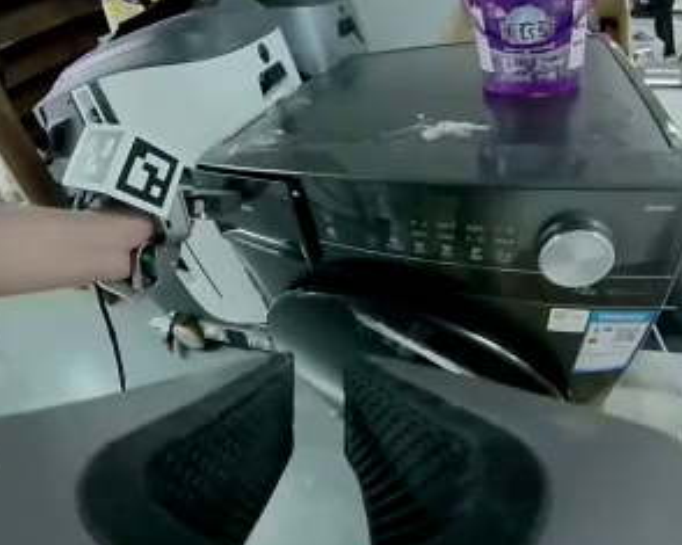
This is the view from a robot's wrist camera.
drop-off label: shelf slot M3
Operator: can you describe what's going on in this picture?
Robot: a gripper with dark ridged fingers is pointed at a front-loading appliance with a silver dial and a round door. a person's arm reaches in from the left, holding a device with a black and white square marker on it. there's also a container on top of the machine, next to some white residue.
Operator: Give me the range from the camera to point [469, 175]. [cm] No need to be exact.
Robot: 30cm
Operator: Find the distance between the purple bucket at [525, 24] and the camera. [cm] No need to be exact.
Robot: 30cm
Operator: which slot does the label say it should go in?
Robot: slot M3
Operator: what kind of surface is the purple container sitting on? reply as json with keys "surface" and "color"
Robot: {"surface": "top of a washing machine", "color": "black"}
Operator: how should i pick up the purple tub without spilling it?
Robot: grip it firmly around the sides, keep it upright and lift it slowly.
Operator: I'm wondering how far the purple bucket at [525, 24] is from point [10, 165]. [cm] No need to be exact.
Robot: 185cm
